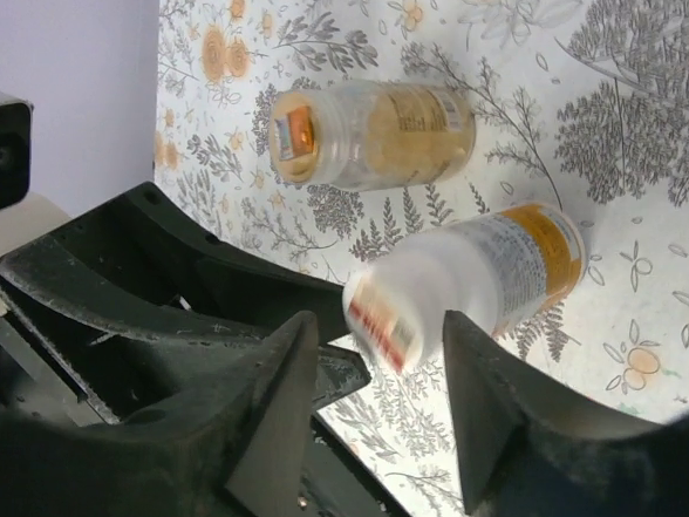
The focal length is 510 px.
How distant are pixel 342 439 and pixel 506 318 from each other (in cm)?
24.7

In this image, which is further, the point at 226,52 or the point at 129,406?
the point at 226,52

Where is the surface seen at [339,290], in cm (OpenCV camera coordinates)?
(-0.2, 1.3, 21.3)

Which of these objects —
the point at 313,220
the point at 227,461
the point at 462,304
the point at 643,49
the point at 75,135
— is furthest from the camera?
the point at 75,135

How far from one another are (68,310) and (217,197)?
1.083 ft

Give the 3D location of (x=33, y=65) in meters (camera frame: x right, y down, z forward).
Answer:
(-0.325, -0.203, 0.552)

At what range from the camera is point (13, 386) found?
8.15 inches

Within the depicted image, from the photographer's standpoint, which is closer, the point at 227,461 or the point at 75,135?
the point at 227,461

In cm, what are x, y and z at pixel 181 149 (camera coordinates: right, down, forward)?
(-16.5, -11.1, 52.7)

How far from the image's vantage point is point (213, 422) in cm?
7.1

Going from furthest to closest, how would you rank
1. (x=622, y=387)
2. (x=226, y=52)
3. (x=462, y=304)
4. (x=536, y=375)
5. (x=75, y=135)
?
1. (x=75, y=135)
2. (x=226, y=52)
3. (x=622, y=387)
4. (x=462, y=304)
5. (x=536, y=375)

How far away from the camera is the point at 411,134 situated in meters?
0.224

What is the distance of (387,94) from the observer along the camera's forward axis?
0.221 m

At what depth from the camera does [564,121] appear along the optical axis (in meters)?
0.218

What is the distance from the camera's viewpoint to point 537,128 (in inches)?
9.00

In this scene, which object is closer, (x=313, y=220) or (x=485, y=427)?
(x=485, y=427)

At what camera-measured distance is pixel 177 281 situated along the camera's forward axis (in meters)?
0.226

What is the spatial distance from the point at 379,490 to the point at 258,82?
322 mm

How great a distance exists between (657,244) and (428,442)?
0.190m

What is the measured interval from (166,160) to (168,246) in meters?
0.374

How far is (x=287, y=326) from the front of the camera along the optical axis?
0.425 feet

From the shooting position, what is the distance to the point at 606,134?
0.672ft

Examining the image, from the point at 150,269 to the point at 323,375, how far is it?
0.097m
